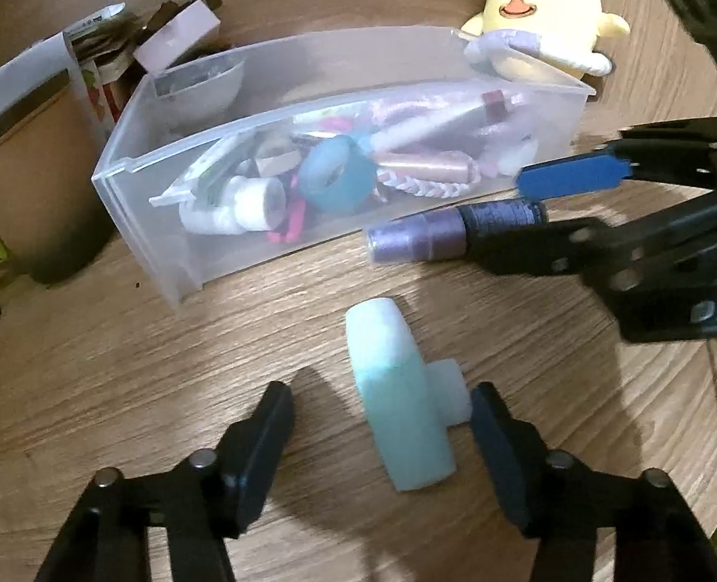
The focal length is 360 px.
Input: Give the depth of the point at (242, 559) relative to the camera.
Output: 89 millimetres
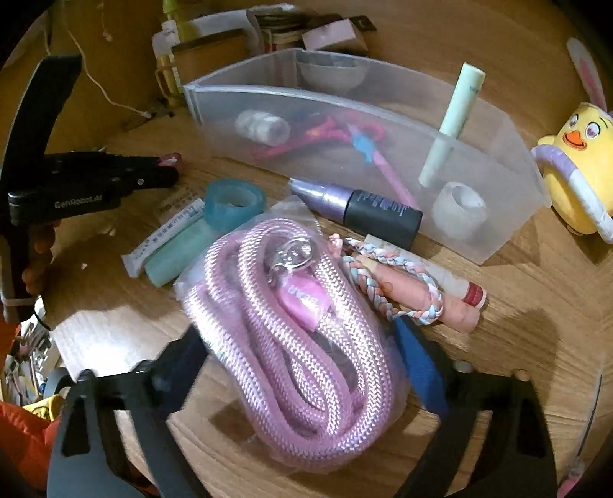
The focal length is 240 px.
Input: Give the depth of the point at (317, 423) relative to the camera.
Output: 75 millimetres
